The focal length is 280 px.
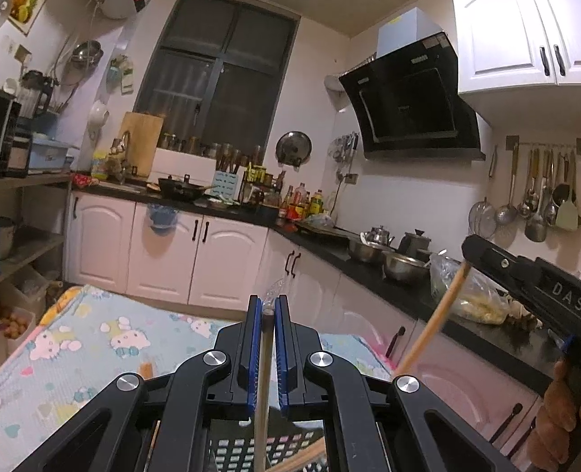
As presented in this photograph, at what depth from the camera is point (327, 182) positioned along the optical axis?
2.26 m

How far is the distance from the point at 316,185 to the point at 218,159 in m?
0.84

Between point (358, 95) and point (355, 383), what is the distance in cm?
179.3

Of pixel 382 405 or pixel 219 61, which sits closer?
pixel 382 405

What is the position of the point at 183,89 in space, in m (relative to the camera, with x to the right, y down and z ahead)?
(-0.880, -1.245, 1.990)

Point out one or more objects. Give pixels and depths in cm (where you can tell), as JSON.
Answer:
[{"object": "slim grey utensil", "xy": [262, 402]}, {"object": "cartoon-print cloth", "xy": [86, 348], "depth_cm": 36.7}]

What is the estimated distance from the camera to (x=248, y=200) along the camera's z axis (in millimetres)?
2107

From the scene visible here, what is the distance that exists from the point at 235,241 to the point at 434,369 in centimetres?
134.6

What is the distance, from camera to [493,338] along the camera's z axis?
1.467ft

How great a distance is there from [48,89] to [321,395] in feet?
4.46

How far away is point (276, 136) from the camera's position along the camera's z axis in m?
2.20

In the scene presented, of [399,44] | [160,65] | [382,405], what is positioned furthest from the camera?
[160,65]

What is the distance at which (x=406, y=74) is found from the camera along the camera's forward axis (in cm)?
113.1

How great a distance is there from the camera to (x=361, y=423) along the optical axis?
55mm

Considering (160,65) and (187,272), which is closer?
(187,272)

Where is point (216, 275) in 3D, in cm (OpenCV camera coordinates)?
(-46.0, 24.3, 167.5)

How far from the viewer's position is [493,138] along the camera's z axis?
95.4 centimetres

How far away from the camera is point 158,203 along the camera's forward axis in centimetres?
144.5
